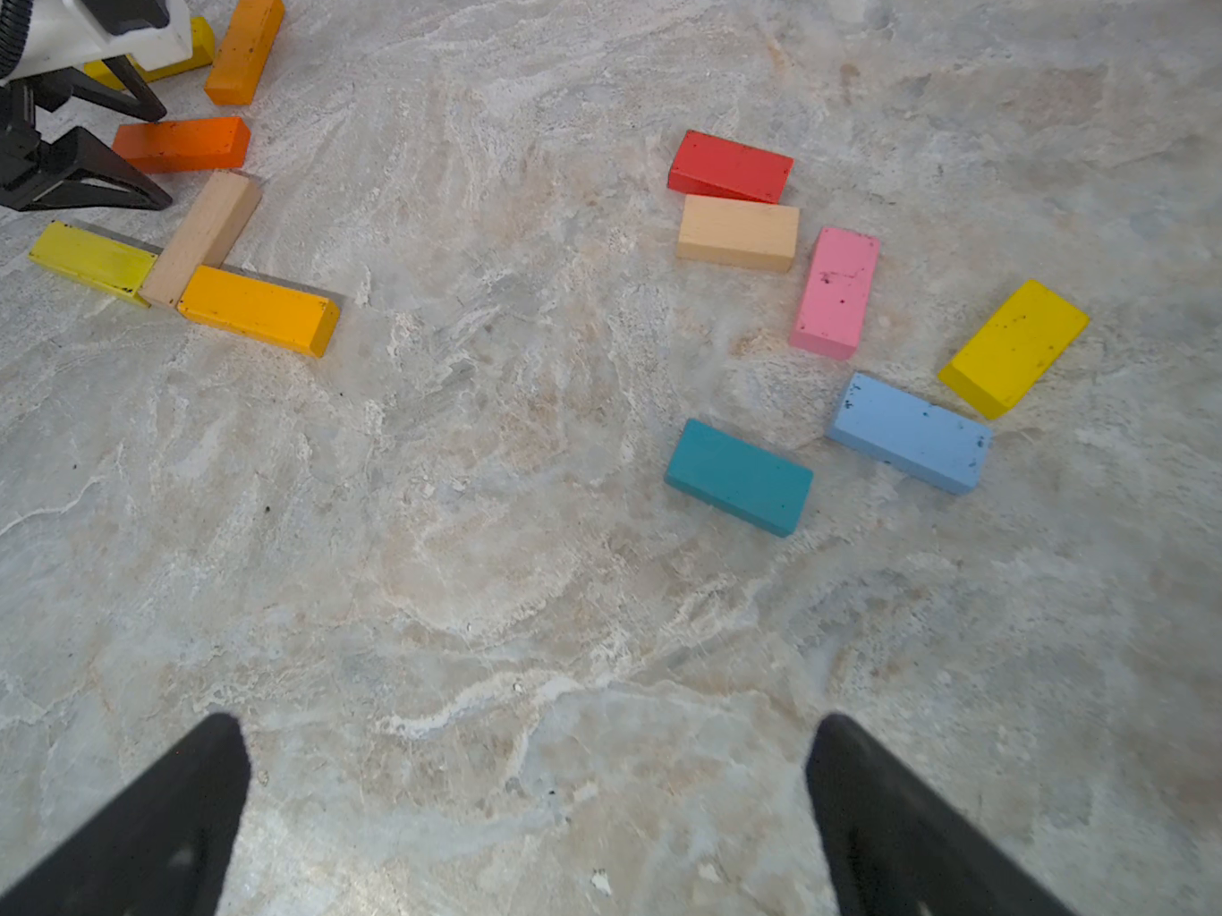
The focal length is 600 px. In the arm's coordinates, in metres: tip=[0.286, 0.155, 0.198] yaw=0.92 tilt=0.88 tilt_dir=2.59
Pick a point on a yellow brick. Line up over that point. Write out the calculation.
Yellow brick: pixel (1032, 328)
Going straight down, the gripper lands at: (586, 708)
Error right in the image: about 0.213 m
Error up in the image: about 0.153 m
Image right, in the arm's axes = (cos(yaw), sin(yaw)) = (cos(0.92), sin(0.92)) = (0.606, 0.796)
Image up, in the arm's axes = (-sin(yaw), cos(yaw)) = (-0.796, 0.606)
Move = error right * image right + error up * image up = 0.213 * (0.606, 0.796) + 0.153 * (-0.796, 0.606) = (0.007, 0.262) m
Goal = tip + move = (0.286, 0.155) + (0.007, 0.262) = (0.293, 0.417) m
Distance to move = sqrt(0.007^2 + 0.262^2) = 0.262 m
Lined up already (within 0.02 m)? 0.262 >= 0.02, so no
